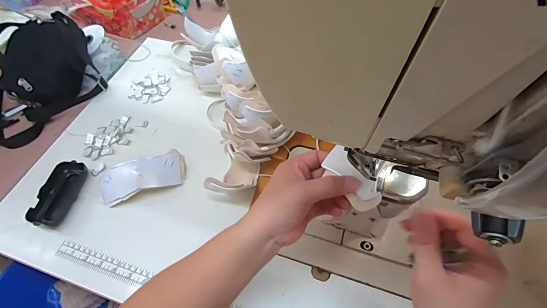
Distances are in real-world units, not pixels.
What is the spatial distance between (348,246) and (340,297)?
0.222 ft

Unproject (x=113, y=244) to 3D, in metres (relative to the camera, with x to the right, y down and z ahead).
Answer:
(-0.267, 0.150, 0.490)

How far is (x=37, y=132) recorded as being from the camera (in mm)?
589

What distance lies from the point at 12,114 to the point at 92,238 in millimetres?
394

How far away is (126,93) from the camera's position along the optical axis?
0.618m

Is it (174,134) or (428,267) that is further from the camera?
(174,134)

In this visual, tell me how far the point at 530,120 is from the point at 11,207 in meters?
0.631

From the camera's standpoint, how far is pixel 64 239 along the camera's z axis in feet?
1.479

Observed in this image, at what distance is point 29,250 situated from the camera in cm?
43.6

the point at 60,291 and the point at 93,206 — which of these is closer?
the point at 93,206

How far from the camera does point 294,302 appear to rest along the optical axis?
407 millimetres

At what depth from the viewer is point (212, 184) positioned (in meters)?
0.429

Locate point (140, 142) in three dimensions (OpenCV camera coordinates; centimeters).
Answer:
(-25.0, -2.2, 55.2)

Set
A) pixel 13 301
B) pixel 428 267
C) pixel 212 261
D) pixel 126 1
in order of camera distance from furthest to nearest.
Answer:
pixel 13 301, pixel 126 1, pixel 212 261, pixel 428 267

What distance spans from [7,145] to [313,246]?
61.7 centimetres

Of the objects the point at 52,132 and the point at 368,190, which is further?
the point at 52,132

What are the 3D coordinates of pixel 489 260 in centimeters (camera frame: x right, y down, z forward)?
(17.1, 8.5, 24.5)

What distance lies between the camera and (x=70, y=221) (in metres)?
0.463

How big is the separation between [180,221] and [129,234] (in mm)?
85

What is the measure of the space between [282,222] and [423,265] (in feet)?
0.404

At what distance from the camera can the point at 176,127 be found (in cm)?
57.1

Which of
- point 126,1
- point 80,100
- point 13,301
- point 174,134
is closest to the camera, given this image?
point 174,134

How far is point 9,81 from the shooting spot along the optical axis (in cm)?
61.1
